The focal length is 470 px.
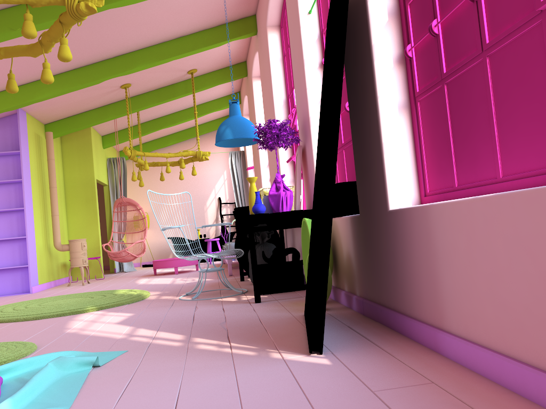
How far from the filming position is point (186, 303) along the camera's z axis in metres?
4.77

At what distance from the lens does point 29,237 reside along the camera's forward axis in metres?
7.74

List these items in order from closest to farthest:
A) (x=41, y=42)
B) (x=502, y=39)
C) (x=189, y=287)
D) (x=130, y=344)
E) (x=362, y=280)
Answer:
1. (x=502, y=39)
2. (x=130, y=344)
3. (x=362, y=280)
4. (x=41, y=42)
5. (x=189, y=287)

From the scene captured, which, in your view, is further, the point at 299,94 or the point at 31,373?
the point at 299,94

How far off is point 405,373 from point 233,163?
33.0ft

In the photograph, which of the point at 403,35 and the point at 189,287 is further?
the point at 189,287

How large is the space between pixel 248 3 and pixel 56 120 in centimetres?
444

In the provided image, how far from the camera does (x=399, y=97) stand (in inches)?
110

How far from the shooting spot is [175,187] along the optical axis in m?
13.4

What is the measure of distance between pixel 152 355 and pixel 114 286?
17.2 feet

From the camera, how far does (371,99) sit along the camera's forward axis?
2.85 metres

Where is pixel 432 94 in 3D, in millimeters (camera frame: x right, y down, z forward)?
(862, -626, 2560)

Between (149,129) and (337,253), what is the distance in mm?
8414

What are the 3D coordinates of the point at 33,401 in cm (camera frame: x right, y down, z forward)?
(-105, 84, 207)

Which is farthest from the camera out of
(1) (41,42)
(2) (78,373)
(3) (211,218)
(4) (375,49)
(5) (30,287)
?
(3) (211,218)

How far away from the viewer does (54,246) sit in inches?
333

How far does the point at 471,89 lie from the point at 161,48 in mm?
6121

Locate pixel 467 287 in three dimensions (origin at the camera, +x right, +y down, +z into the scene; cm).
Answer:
(81, 32, 196)

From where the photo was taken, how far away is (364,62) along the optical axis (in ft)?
9.54

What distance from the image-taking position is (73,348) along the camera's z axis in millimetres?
3131

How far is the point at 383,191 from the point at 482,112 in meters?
0.80

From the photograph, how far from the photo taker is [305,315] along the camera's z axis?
3.21m

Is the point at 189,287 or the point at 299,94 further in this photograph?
the point at 189,287
